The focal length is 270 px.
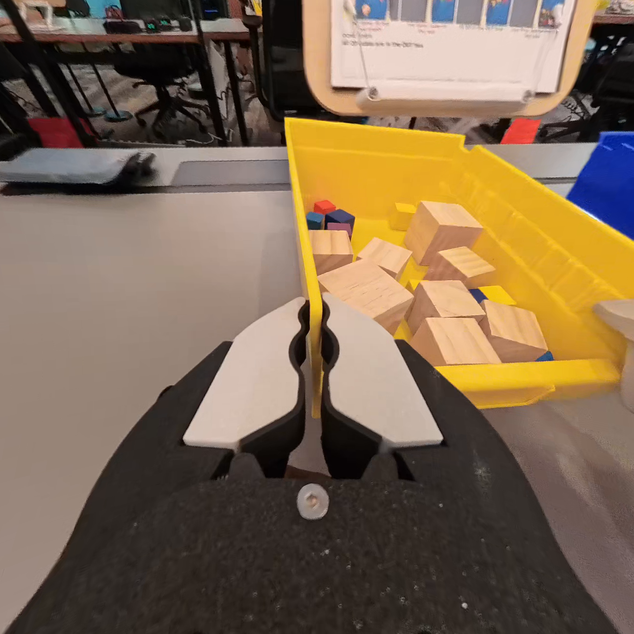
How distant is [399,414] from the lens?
0.227 feet

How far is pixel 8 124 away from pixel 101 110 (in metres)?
2.53

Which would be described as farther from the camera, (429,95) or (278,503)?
(429,95)

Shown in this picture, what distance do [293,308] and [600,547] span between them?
242 millimetres

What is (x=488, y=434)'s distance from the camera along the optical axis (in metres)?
0.06

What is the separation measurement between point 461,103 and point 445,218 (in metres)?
0.17

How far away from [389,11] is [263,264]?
1.023 ft

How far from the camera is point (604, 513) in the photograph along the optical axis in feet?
0.58

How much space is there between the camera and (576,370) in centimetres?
15.6

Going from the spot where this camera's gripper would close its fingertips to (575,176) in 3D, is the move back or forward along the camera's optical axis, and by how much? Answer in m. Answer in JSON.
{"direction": "forward", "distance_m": 0.347}

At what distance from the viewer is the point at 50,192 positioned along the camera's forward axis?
406mm

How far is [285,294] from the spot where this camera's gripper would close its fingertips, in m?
0.15

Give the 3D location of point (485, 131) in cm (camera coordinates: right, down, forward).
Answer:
(162.1, -178.3, 255.7)

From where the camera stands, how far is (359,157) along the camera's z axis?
311 mm

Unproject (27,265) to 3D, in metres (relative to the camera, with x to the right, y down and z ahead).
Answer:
(-0.335, -0.059, 0.308)

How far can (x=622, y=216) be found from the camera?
317mm

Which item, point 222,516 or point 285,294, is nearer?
point 222,516

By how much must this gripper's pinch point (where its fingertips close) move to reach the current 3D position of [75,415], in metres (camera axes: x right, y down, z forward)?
(-0.186, 0.086, 0.063)

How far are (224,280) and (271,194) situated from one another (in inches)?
7.81

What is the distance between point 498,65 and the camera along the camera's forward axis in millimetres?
319

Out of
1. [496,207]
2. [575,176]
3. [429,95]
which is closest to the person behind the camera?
[496,207]

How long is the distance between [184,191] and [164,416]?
1.477 feet

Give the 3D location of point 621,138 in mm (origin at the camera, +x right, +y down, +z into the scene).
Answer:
(389, -228, 339)

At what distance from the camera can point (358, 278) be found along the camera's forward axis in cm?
19.3

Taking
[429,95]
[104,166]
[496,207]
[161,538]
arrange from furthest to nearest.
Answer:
[104,166] → [429,95] → [496,207] → [161,538]

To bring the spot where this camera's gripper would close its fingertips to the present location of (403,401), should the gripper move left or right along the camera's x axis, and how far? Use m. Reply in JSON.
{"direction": "right", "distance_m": 0.025}

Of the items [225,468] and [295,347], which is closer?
[225,468]
